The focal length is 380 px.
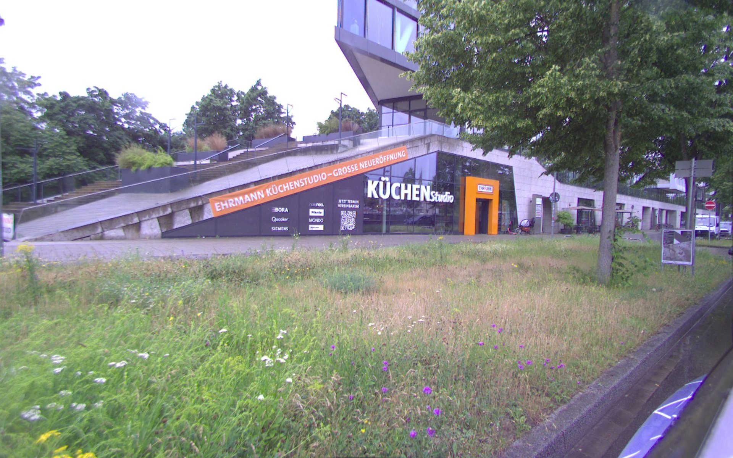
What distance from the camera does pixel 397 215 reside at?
2132 inches

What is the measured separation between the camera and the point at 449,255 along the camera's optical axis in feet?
36.1

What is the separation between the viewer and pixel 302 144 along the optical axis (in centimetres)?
2509

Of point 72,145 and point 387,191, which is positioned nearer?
point 387,191

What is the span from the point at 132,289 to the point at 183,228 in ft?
38.6

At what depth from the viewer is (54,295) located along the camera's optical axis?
4.76 meters

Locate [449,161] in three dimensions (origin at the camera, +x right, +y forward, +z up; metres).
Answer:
(10.27, 44.38, 7.14)

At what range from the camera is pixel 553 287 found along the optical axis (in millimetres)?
6395

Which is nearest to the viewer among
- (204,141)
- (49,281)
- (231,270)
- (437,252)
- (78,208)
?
(49,281)

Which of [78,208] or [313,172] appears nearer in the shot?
[78,208]

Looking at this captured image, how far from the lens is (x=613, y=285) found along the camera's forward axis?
720 centimetres

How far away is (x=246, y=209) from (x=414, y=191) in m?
10.5

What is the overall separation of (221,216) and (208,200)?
33.1 inches

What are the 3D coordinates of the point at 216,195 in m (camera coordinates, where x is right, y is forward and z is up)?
(-6.21, 16.24, 1.21)

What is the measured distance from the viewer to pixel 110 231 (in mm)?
13991

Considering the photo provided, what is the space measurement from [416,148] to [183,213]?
13887mm

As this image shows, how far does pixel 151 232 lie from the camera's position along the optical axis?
14856mm

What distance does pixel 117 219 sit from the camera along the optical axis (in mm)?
14134

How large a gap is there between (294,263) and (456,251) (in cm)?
647

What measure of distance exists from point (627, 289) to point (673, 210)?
92.5 meters

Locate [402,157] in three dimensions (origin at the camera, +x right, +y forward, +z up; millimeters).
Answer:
(2493, 22757, 3870)

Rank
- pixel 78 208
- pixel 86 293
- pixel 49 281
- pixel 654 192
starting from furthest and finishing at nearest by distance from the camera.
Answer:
pixel 654 192, pixel 78 208, pixel 49 281, pixel 86 293

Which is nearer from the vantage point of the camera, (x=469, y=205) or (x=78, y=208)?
(x=78, y=208)
